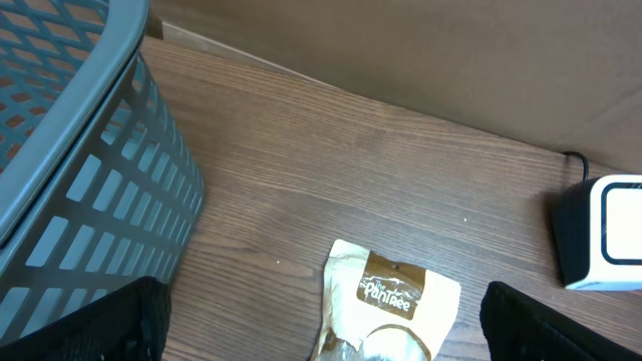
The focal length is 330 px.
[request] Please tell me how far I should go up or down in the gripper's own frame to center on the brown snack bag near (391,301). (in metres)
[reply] down 0.203
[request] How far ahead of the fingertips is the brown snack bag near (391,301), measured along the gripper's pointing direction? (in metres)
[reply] 0.192
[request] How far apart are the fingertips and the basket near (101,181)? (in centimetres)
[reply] 15.9
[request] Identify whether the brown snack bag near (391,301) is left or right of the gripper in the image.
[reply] right
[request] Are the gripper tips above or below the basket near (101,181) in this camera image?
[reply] below
